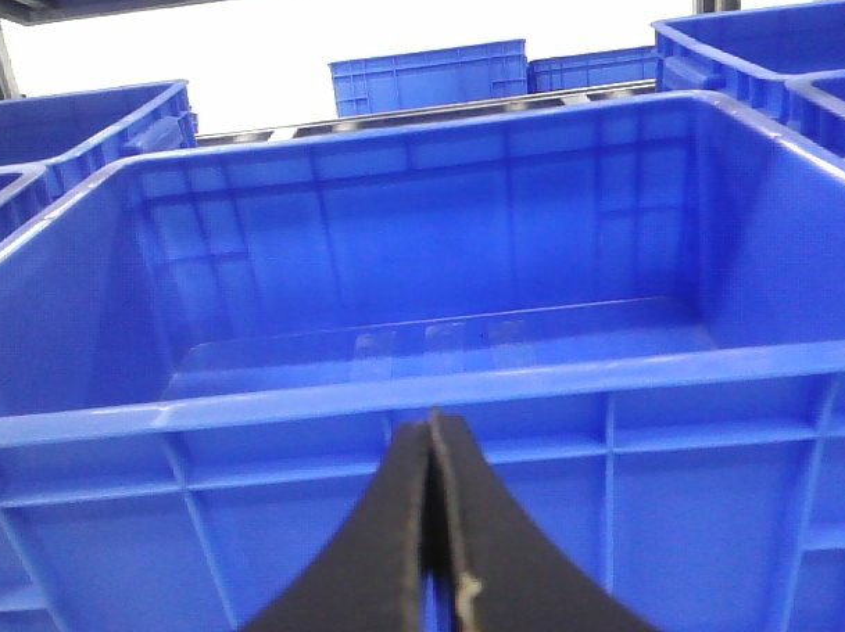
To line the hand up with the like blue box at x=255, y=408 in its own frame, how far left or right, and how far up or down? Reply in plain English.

To center the like blue box at x=255, y=408 on the tool axis, the gripper moves 54mm left and 41mm down.

